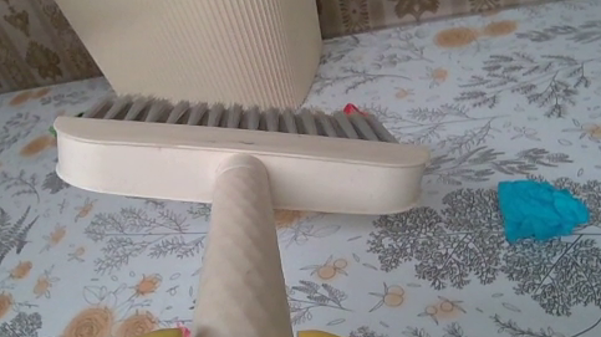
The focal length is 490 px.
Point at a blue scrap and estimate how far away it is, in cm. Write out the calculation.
Location: (540, 212)
Opposite edges: (542, 183), (545, 239)
Apparent size = sqrt((545 - 542)^2 + (239 - 183)^2) = 56 px
True size: about 3.4 cm
Distance from the camera = focal length * true size / apparent size = 490 * 3.4 / 56 = 29.8 cm
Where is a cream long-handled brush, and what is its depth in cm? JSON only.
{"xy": [249, 162], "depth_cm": 17.8}
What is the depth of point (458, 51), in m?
0.468
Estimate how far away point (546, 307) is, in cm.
26.2
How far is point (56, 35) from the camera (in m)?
0.740
